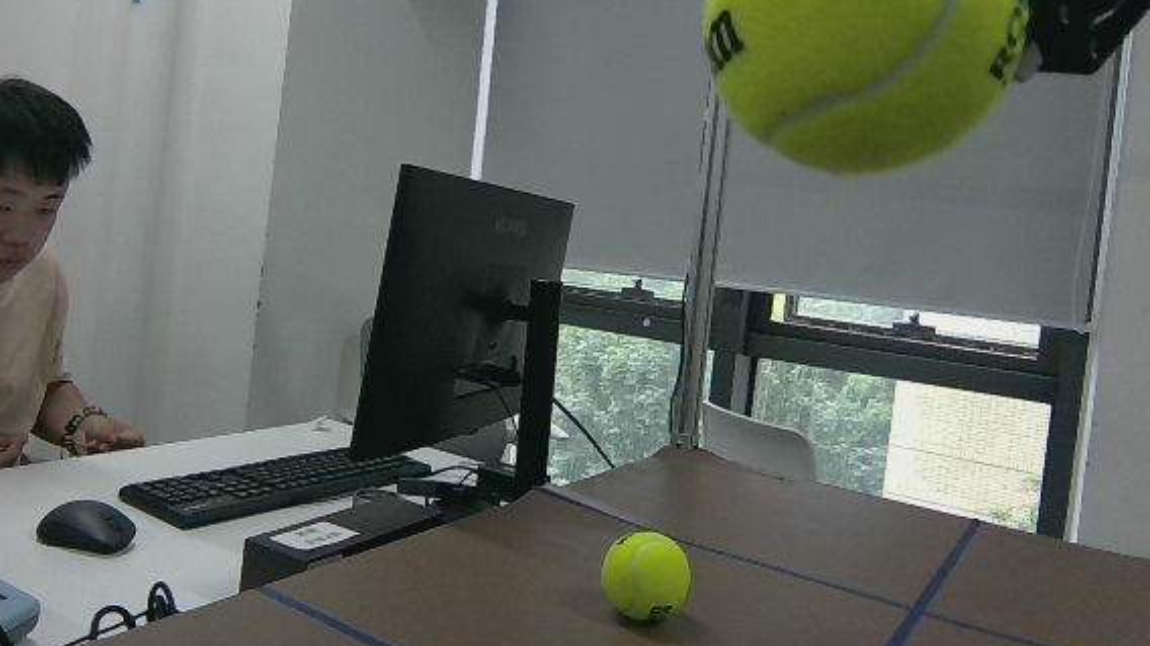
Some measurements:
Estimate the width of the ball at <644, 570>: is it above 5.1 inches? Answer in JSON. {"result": false}
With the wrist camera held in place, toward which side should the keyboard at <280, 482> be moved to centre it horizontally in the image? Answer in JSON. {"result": "right"}
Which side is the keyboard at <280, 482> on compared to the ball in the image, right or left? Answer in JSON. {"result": "left"}
